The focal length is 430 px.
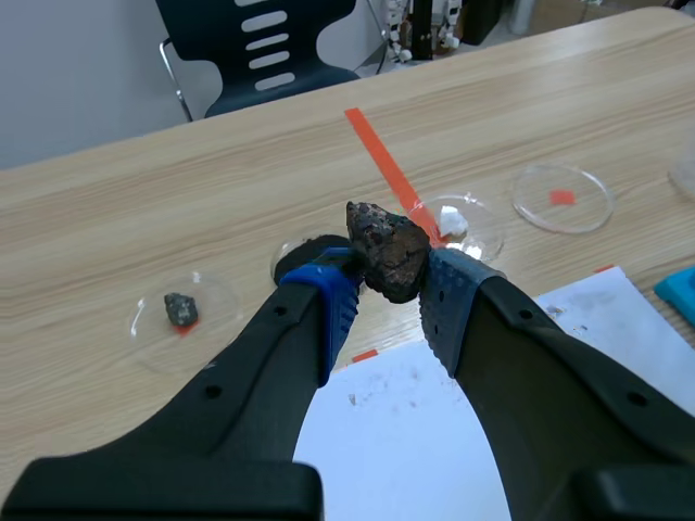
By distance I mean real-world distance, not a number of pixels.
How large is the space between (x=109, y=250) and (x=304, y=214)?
0.623ft

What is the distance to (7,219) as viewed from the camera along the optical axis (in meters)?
0.441

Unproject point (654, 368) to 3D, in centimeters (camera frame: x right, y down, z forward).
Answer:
(21.4, 7.1, 29.8)

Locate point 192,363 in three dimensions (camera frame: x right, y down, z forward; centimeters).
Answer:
(-12.2, 7.3, 32.6)

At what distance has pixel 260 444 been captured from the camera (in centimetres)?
8.3

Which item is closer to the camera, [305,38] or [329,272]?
[329,272]

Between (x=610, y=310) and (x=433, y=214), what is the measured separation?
16.7 centimetres

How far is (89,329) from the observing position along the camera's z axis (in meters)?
0.352

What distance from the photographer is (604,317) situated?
1.068 ft

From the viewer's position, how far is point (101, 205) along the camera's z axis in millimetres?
445

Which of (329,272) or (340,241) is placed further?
(340,241)

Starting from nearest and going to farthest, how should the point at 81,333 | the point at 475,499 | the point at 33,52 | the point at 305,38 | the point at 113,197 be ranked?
the point at 475,499, the point at 81,333, the point at 113,197, the point at 33,52, the point at 305,38

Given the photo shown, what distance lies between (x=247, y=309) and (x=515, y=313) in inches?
11.12

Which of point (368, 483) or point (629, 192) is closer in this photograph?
point (368, 483)

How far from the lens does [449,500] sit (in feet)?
0.847

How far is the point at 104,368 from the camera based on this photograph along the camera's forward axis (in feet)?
1.080

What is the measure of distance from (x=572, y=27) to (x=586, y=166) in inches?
12.42

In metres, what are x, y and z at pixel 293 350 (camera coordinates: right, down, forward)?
(-0.013, 0.019, 0.099)

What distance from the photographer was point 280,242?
397 millimetres

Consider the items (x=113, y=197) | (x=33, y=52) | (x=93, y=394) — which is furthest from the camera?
(x=33, y=52)

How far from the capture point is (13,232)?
16.89 inches

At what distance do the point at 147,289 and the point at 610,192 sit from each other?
0.441m

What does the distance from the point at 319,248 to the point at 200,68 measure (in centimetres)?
93.1
